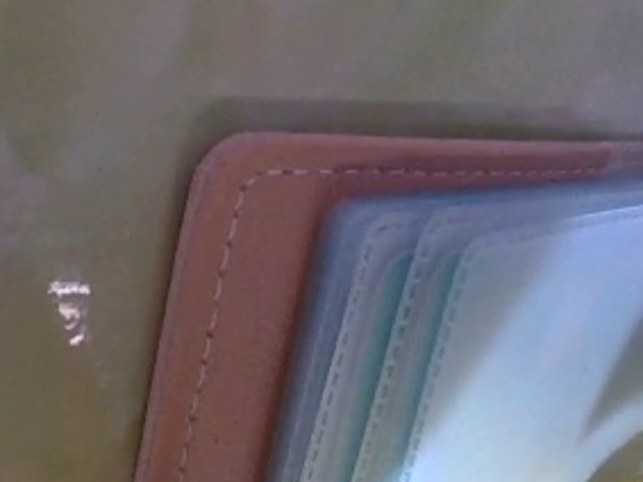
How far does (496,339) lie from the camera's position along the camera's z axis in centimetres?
10.8

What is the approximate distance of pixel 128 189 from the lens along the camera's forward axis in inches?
2.86

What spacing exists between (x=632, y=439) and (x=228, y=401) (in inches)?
3.32

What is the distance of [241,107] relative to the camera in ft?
0.26

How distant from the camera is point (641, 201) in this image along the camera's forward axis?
12.3cm

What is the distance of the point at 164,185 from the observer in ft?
0.25

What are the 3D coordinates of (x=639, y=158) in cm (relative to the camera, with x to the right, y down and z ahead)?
(4.1, -1.1, 12.7)

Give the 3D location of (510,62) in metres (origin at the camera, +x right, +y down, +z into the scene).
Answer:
(0.020, -0.019, 0.102)

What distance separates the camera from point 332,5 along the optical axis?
0.266ft

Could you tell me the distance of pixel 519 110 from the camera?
0.11m

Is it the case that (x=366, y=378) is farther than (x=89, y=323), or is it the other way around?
(x=366, y=378)

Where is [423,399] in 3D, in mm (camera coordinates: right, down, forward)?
(11, 18, 102)

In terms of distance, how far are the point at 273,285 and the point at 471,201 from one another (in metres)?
0.03

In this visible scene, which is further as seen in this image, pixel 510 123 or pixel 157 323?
pixel 510 123

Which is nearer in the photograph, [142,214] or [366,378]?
[142,214]

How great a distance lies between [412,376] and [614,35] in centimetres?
4.8

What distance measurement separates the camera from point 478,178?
10.2cm

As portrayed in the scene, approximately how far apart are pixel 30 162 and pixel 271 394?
0.120 ft

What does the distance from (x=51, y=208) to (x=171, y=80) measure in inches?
0.56

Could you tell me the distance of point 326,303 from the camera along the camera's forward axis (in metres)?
0.09
